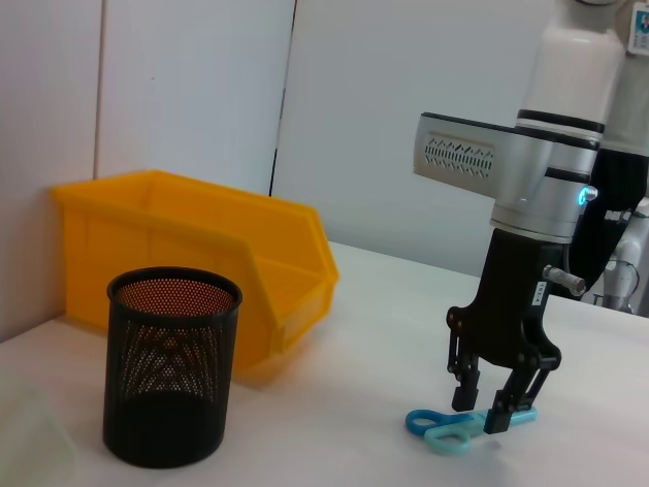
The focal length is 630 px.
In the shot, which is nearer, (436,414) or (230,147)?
(436,414)

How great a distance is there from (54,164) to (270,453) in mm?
295

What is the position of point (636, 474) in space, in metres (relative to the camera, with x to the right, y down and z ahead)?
(0.227, 0.169, 0.464)

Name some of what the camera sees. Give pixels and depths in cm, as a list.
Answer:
- pen holder (169, 361): 37.0 cm
- scissors (450, 425): 47.2 cm

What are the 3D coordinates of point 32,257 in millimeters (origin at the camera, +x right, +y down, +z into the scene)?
(-241, 12, 522)

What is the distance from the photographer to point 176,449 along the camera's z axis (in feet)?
1.272

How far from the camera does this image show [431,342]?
633 mm

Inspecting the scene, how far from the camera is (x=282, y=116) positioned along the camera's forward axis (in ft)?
3.084

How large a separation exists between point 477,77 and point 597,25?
0.466m

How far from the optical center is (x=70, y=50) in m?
0.506

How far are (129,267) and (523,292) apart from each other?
0.306m

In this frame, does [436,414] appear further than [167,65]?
No

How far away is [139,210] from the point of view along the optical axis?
0.491 metres

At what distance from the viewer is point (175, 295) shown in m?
0.431

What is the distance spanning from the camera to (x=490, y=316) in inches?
16.79

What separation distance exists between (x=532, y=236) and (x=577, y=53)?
114 millimetres

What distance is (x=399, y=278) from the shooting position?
2.641 feet

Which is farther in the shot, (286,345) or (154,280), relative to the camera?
(286,345)
